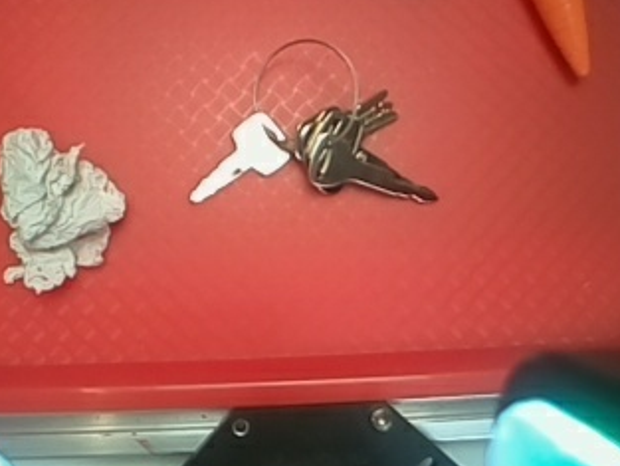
- distance camera to the silver keys near (323, 149): 291 mm
- the spot at (102, 78) depth (from camera): 293 mm
- distance from camera to the spot at (306, 242): 295 mm
- the spot at (361, 355) depth from viewpoint: 294 mm
- the spot at (64, 417) depth: 285 mm
- the silver keys near (323, 149) distance from the spot at (306, 242): 42 mm
- depth reading for the spot at (460, 62): 304 mm
- the spot at (262, 133) depth: 294 mm
